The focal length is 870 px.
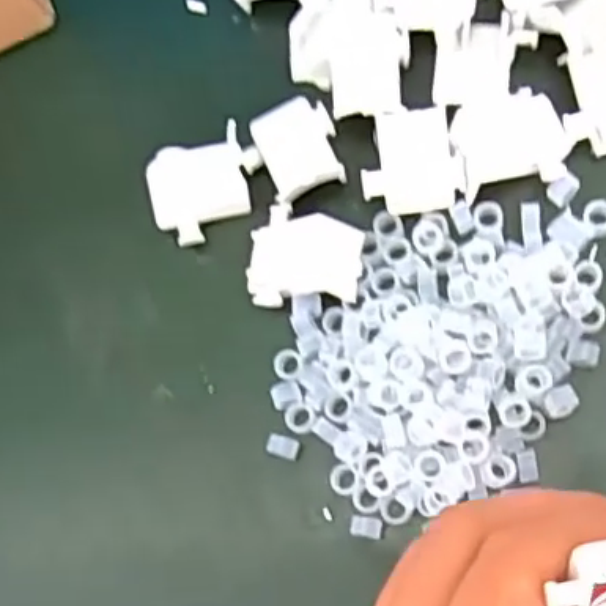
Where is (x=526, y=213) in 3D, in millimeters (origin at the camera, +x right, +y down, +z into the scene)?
(64, -25, 251)

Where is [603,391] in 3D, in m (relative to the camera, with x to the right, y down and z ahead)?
(0.085, 0.025, 0.238)

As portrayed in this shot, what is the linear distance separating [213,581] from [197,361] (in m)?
0.07

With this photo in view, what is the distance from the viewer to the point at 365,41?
27.3cm

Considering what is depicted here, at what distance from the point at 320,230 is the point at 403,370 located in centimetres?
5.1

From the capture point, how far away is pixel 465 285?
244 mm

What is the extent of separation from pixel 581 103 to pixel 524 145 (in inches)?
0.79

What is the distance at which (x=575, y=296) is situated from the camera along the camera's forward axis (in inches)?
9.49

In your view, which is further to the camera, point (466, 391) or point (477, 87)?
point (477, 87)

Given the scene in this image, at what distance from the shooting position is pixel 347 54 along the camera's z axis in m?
0.27

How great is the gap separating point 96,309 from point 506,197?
13.0 cm

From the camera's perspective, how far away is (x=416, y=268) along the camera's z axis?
0.26 m

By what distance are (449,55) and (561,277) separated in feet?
0.25

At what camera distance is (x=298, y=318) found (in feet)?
0.85

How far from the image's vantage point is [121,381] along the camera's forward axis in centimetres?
27.4

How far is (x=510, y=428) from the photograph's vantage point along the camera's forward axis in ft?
0.77

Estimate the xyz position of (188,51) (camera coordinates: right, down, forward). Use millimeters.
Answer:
(-35, -79, 300)

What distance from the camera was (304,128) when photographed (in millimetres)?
275
